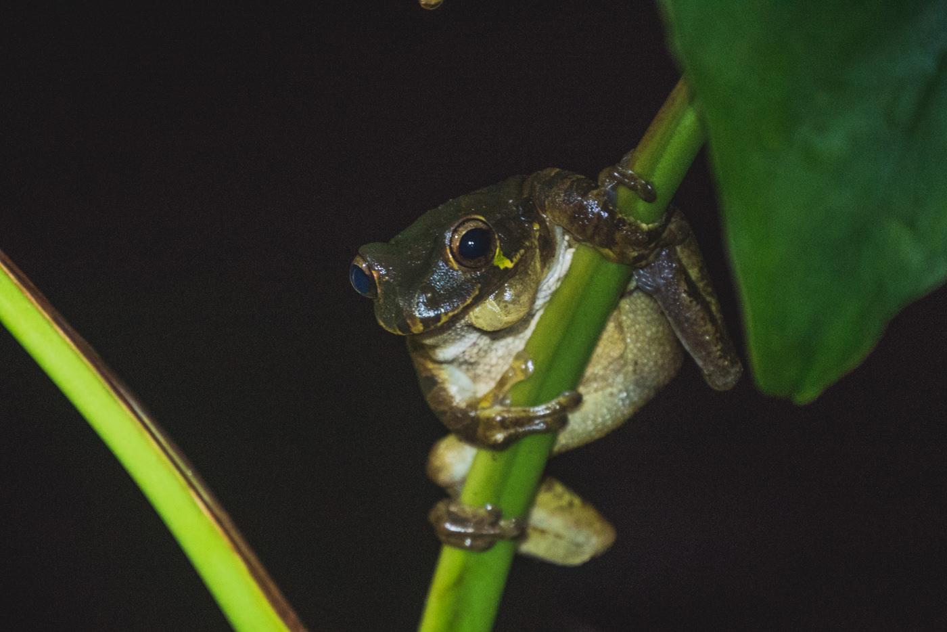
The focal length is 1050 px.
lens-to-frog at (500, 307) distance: 13.7 cm
